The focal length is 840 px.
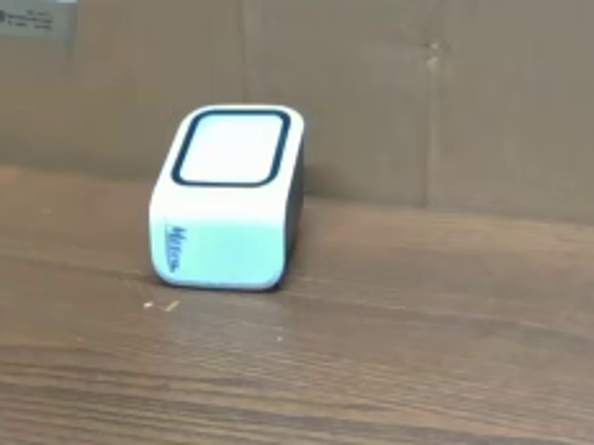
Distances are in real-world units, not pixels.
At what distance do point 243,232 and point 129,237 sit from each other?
0.139 meters

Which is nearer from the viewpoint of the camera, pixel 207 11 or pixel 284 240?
pixel 284 240

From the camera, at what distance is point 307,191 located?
2.277 ft

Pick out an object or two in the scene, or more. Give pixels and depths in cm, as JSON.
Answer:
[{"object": "scanner", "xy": [235, 194], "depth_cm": 52.9}]

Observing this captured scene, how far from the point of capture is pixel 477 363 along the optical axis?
0.458 meters

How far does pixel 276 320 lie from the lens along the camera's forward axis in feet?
1.656

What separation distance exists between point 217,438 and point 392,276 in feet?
0.631

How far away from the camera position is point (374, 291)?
1.756ft

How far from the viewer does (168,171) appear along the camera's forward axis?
55.4 centimetres

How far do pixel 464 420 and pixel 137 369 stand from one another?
178 mm

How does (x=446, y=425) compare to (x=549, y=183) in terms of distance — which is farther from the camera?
(x=549, y=183)

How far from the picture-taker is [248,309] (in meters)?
0.519

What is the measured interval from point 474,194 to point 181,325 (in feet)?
0.848

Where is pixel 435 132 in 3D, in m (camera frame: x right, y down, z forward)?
(0.102, -0.067, 0.632)

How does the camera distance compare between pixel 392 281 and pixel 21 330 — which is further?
pixel 392 281

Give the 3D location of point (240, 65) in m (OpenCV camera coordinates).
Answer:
(-0.046, -0.125, 0.670)

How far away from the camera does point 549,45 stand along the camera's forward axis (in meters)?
0.578

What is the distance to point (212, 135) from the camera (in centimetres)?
57.6
